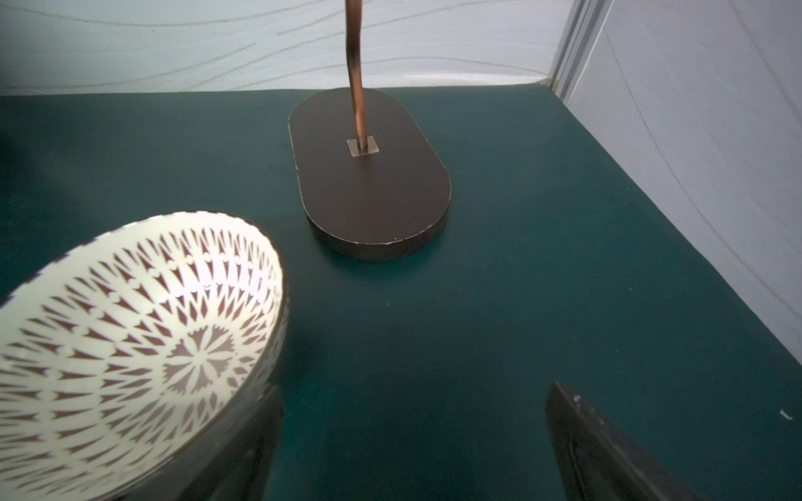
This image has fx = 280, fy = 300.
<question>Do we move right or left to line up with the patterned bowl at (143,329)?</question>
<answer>left</answer>
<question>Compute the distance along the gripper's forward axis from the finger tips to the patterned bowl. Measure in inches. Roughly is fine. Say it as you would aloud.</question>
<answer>two inches</answer>
